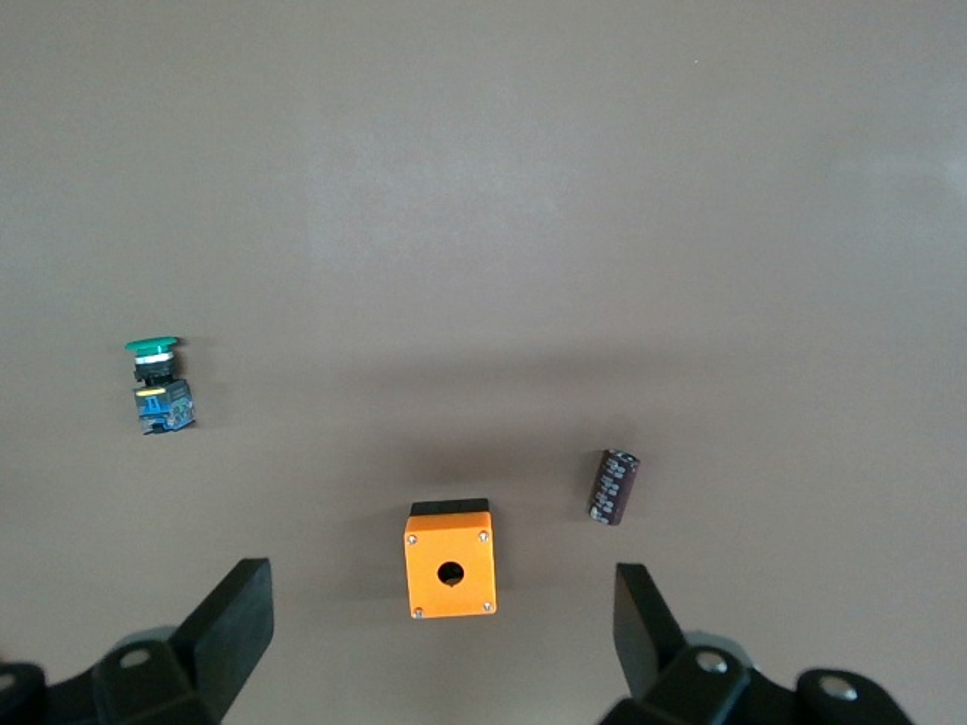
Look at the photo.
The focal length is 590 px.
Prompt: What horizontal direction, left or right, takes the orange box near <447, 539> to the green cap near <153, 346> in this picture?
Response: left

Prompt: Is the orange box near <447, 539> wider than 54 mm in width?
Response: yes

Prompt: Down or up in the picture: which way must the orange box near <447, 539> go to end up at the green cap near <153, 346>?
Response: up

